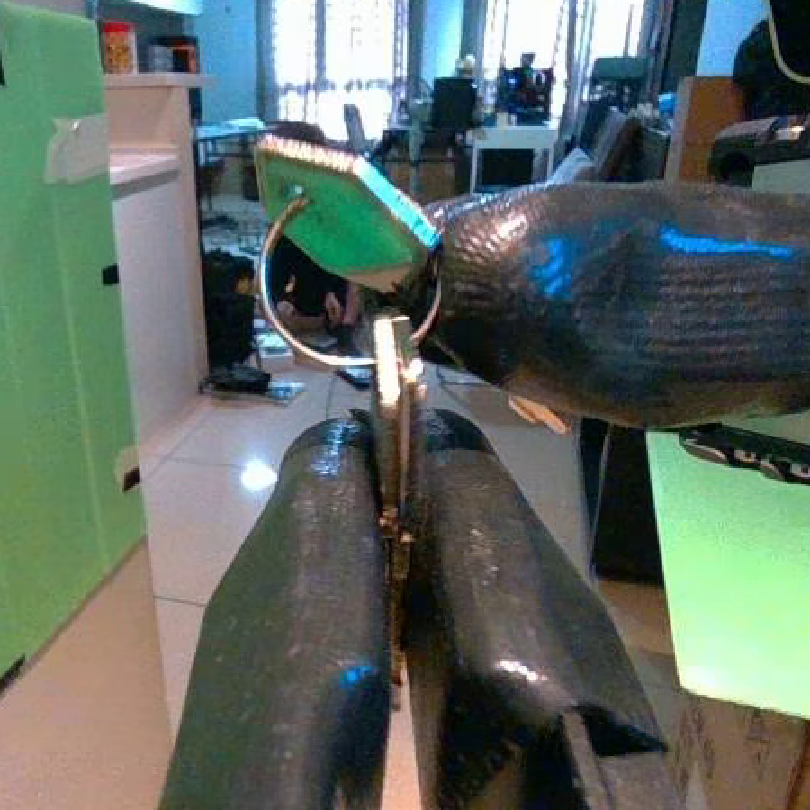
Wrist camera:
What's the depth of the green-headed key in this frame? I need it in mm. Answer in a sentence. The green-headed key sits 77 mm from the camera.
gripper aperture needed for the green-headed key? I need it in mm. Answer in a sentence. The true width of the green-headed key is 12 mm.
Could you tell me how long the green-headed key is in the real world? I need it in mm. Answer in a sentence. The maximum extent of the green-headed key is roughly 21 mm.
